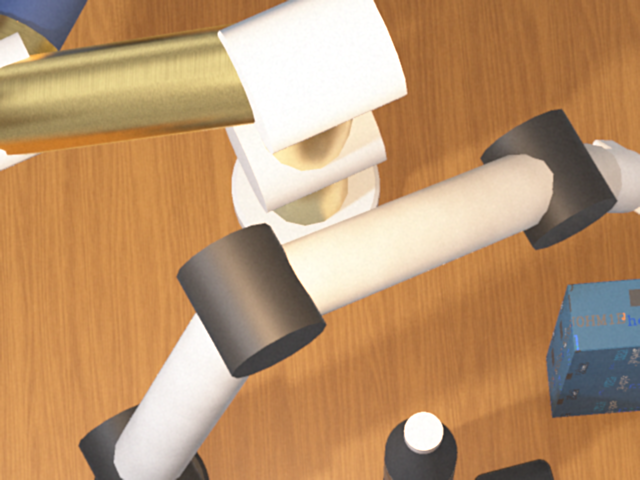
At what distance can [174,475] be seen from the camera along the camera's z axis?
2.351m

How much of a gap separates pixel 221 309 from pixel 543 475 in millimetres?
578

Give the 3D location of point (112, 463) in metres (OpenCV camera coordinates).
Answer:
(-0.168, 0.181, 2.379)

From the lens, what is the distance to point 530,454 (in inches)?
100.30

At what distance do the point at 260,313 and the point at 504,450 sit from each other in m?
0.568

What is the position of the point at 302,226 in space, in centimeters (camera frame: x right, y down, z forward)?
(-1.5, -1.2, 256.5)

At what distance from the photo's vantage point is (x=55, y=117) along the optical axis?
222.9cm

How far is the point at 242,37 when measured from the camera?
2.116 meters

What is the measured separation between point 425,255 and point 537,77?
1.681 ft

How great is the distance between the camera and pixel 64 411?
2562 mm

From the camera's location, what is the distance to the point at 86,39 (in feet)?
8.682

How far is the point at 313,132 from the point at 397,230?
3.70 inches

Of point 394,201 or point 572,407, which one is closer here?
point 394,201

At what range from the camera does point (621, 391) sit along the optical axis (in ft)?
8.079

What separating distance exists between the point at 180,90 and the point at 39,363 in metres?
0.481

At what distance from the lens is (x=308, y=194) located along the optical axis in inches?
95.16

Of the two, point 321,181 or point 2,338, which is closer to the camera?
point 321,181

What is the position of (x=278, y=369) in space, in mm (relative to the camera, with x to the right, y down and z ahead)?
(-36, 113, 2569)

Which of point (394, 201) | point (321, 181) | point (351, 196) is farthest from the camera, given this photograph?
point (351, 196)

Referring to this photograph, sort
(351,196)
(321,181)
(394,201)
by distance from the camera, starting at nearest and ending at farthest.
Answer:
(394,201)
(321,181)
(351,196)

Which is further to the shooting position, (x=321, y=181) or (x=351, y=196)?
(x=351, y=196)

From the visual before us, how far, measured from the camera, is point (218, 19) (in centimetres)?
264.9

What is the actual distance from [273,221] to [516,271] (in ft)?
0.720
